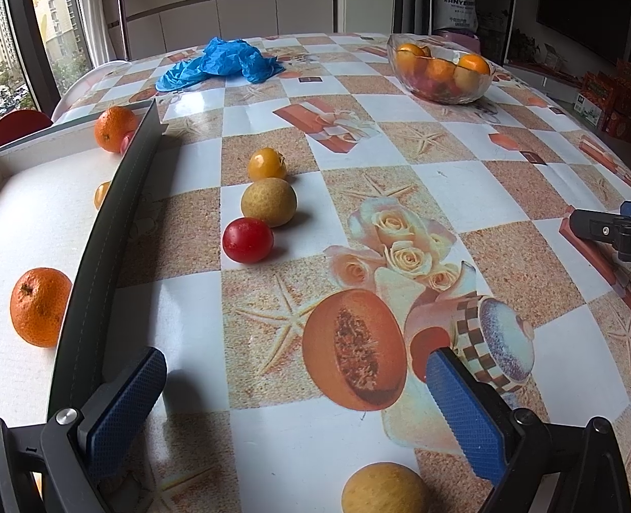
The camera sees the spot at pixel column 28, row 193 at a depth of 18.2 cm.
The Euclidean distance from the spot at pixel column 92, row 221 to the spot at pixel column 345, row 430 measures 18.3 cm.
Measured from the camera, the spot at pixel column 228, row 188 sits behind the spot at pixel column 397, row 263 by 3.7 cm.
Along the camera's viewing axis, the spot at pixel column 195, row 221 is 16.3 cm out.
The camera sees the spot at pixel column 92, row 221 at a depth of 16.0 cm.
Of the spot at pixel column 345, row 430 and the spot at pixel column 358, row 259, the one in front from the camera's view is the spot at pixel column 345, row 430.
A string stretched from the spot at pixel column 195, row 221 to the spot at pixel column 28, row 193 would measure 18.4 cm.
